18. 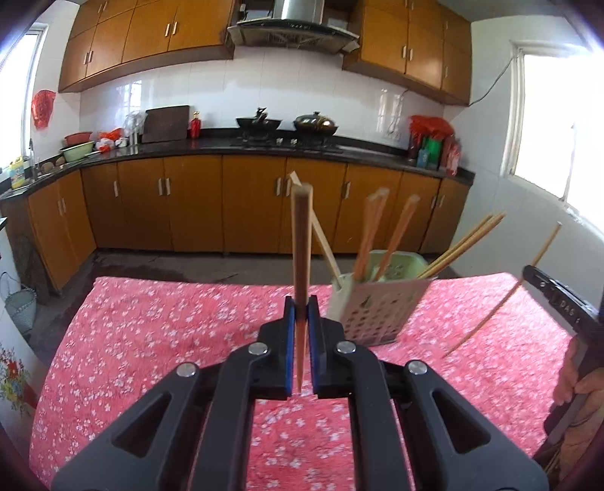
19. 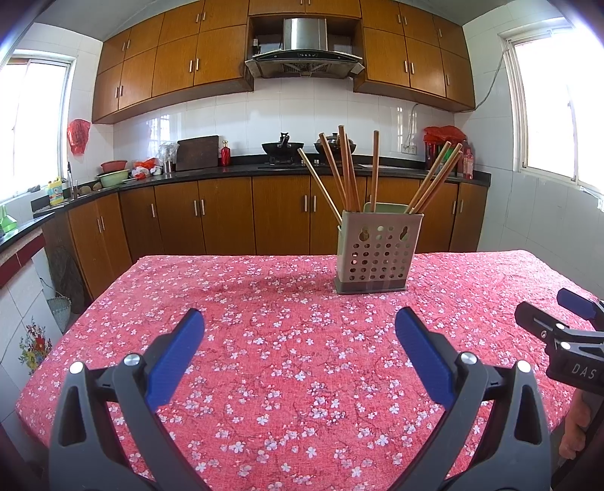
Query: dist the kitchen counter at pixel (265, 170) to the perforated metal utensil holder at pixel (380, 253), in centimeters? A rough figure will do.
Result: Straight line: 121 cm.
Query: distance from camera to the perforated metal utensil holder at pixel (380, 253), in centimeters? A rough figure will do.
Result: The perforated metal utensil holder at pixel (380, 253) sits about 35 cm away.
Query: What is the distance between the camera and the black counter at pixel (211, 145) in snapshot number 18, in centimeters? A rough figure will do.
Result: Approximately 128 cm.
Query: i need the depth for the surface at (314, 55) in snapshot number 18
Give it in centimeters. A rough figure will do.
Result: 139 cm from the camera.
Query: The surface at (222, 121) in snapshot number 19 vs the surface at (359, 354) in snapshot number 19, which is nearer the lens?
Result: the surface at (359, 354) in snapshot number 19
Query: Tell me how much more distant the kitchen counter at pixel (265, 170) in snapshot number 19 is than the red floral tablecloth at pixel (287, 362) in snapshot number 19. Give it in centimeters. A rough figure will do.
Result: Approximately 116 cm.
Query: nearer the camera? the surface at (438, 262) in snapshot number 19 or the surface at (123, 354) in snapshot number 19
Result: That's the surface at (123, 354) in snapshot number 19.
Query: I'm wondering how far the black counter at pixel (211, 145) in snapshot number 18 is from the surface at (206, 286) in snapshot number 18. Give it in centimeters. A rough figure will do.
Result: Approximately 118 cm.
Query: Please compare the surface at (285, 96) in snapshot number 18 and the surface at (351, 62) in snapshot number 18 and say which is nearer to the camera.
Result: Looks like the surface at (351, 62) in snapshot number 18.
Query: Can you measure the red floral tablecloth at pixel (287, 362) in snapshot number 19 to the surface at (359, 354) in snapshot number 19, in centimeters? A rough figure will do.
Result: Just about 9 cm.
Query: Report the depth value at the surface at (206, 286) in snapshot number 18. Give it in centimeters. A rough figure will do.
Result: The depth is 41 cm.
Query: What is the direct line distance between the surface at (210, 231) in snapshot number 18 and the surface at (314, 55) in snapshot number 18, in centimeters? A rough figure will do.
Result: I'd say 159 cm.
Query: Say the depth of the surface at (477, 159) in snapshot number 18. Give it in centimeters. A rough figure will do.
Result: It's 141 cm away.
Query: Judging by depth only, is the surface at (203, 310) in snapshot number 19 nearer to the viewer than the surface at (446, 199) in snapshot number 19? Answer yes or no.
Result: Yes
